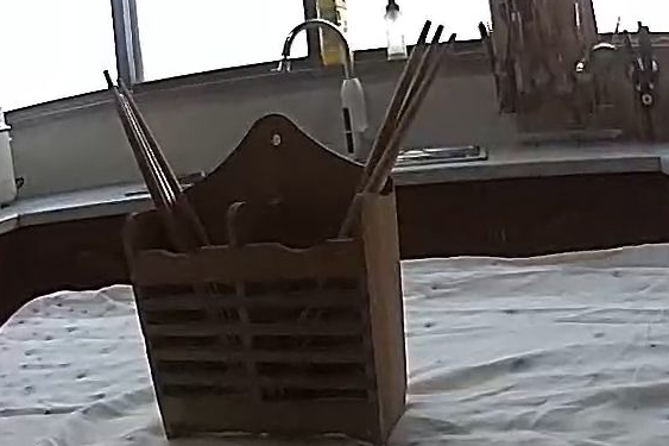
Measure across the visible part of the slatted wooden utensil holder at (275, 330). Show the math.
True span ≈ 19.2 cm
Edges: (255, 124), (272, 436)
Span in pixels = √((272 - 255)² + (436 - 124)²) = 312 px
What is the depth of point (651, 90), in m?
1.631
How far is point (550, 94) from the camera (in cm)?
168.8
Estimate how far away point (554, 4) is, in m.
1.652
